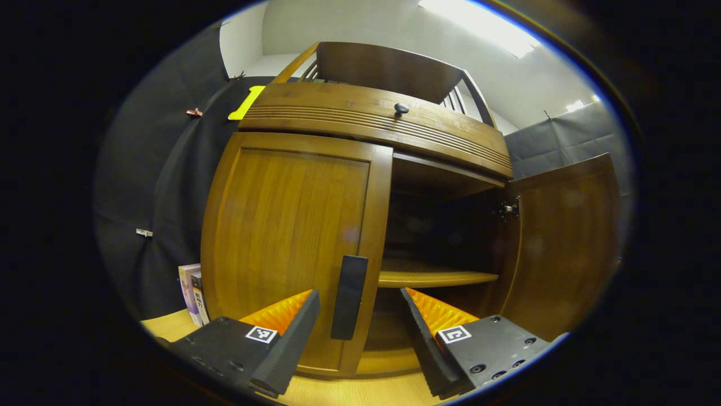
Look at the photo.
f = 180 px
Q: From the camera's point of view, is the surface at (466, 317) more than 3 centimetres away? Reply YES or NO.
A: YES
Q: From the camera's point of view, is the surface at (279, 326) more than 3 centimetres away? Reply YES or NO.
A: YES
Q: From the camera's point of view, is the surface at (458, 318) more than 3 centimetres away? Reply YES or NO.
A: YES
